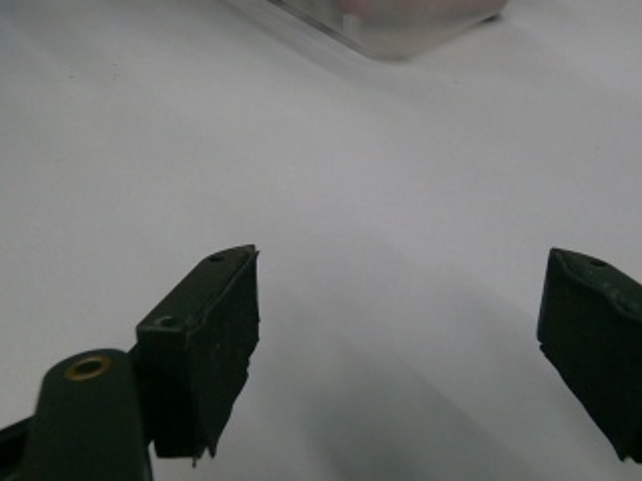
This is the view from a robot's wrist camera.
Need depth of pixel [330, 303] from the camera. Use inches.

About 5.8 in.

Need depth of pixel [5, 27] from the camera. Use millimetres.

About 264 mm.

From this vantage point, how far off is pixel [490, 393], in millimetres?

About 126 mm.

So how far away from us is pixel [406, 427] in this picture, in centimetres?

About 12.0 cm.

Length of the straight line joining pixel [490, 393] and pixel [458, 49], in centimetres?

About 21.6 cm.

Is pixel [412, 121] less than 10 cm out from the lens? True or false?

False.

